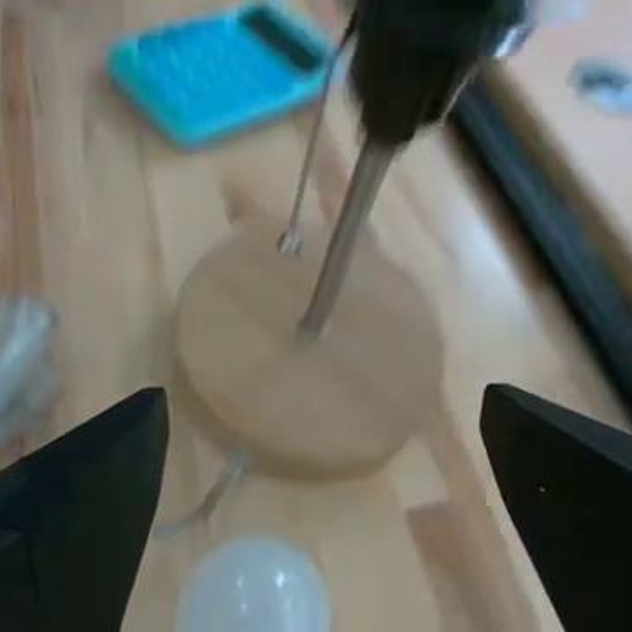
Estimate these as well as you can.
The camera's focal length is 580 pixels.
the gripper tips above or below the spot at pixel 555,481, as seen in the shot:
Above.
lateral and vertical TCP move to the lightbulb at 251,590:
Left: 2.3 centimetres; down: 12.6 centimetres.
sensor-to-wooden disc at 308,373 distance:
27.9 centimetres.
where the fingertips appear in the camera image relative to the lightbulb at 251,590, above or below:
Above.
